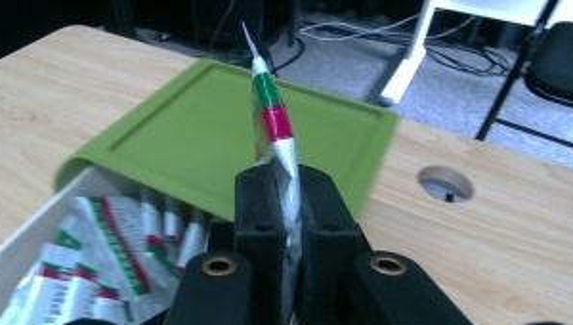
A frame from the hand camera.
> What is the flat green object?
It is a plastic lid.
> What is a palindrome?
A palindrome is a word or phrase that reads the same forwards and backwards.
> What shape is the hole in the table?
Round
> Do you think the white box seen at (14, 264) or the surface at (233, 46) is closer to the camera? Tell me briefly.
The white box seen at (14, 264) is closest.
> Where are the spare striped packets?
In the white box
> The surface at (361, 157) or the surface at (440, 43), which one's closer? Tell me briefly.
The surface at (361, 157) is closer to the camera.
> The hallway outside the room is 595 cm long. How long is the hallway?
595 cm
